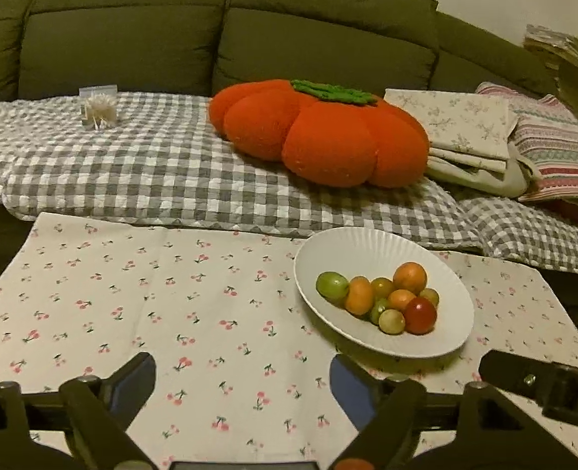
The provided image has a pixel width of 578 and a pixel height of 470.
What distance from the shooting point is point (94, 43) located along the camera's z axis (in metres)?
0.81

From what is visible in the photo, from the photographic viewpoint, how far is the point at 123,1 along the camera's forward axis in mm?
805

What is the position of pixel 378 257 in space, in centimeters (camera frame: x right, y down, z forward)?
(11.4, 2.8, 46.9)

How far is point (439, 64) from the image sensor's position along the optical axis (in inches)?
37.10

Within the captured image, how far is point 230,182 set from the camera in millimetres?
502

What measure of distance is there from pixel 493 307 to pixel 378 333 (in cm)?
22.3

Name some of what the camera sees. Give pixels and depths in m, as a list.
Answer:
- red fruit (420, 315): 0.360 m
- grey checked blanket (107, 165): 0.470 m
- green fruit (332, 285): 0.376 m
- orange pumpkin-shaped cushion (324, 133): 0.484 m
- dark green sofa (228, 19): 0.884 m
- cherry-print cloth (168, 316): 0.350 m

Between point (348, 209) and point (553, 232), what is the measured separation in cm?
46.9

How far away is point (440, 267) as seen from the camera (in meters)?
0.45

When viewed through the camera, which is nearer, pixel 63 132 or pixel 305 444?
pixel 305 444

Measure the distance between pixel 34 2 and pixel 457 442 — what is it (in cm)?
128.4

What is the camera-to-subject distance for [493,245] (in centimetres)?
59.3

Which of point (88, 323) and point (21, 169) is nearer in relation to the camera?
point (88, 323)

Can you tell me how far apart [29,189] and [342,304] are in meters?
0.44

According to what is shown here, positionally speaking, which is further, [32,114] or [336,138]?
[32,114]

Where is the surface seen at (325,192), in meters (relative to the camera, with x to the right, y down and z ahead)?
(0.053, -0.061, 0.536)

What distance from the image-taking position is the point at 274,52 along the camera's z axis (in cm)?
89.8

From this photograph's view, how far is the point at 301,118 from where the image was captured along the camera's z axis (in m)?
0.50
